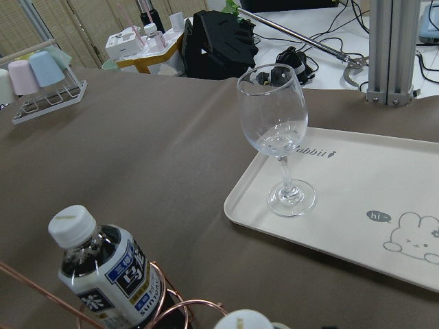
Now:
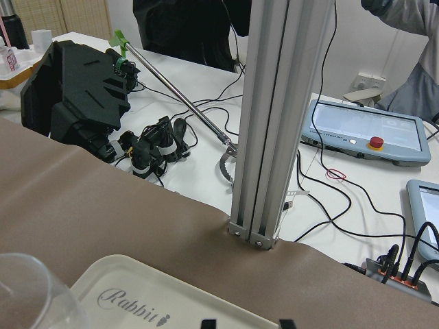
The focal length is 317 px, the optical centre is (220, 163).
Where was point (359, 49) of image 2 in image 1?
out of view
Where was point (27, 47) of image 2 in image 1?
[166, 31]
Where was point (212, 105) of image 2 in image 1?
[324, 37]
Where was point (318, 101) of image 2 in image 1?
[432, 5]
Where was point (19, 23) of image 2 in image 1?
[157, 15]
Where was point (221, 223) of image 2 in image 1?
[360, 98]
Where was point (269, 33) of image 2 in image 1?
out of view
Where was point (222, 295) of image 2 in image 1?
[373, 135]
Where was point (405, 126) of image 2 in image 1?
out of view
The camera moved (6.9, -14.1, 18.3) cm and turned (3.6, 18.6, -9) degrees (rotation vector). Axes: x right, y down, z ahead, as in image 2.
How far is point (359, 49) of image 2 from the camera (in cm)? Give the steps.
Match in image 1: out of view, so can't triangulate
Depth ≈ 203.3 cm
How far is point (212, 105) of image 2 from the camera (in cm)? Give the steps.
Match in image 1: (324, 37)
Lens distortion: small
Corrected for the turn = (324, 37) rotated by (-3.6, -18.6, 9) degrees = (232, 75)
Shift in y = 75 - 105 = -30 px
Pixels from centre = 75 - 163 = -88 px
Depth = (focal length × move down - pixels from centre × move ahead) / shift = (317 × (-14.1) - (-88) × 18.3) / (-30) = (-4469.7 - (-1610.4)) / (-30) = -2859.3 / (-30) = 95.3 cm
